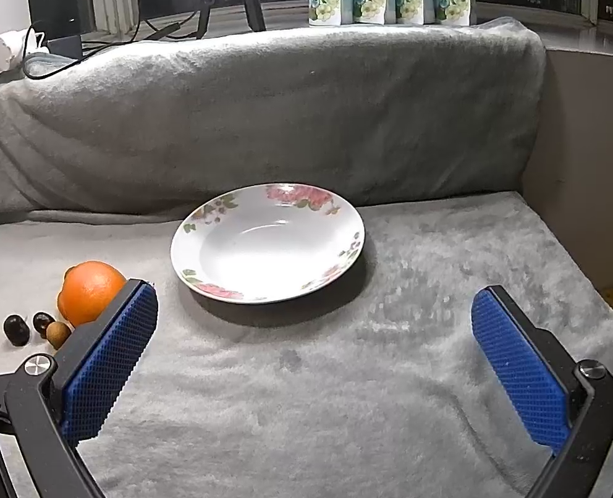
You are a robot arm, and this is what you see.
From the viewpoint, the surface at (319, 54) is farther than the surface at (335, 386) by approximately 7.7 cm.
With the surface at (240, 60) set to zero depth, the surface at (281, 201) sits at 8.0 cm.
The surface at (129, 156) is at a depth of 37.3 cm.
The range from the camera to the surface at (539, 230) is 34.7 cm.
